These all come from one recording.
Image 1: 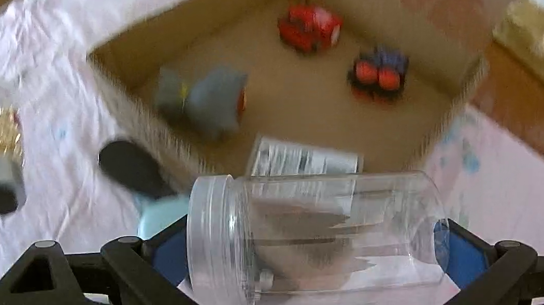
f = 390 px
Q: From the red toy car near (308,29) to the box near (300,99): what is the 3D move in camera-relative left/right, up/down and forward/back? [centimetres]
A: left by 0.7 centimeters, down by 7.0 centimeters and back by 1.5 centimeters
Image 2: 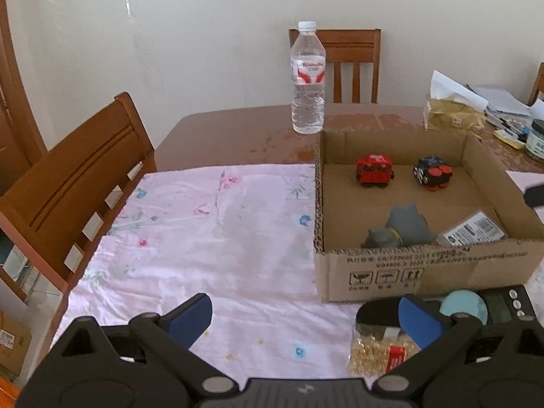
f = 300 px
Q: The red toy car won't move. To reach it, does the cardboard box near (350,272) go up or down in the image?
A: up
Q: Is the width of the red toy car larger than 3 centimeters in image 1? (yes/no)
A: yes
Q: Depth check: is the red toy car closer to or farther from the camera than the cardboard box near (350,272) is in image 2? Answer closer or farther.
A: farther
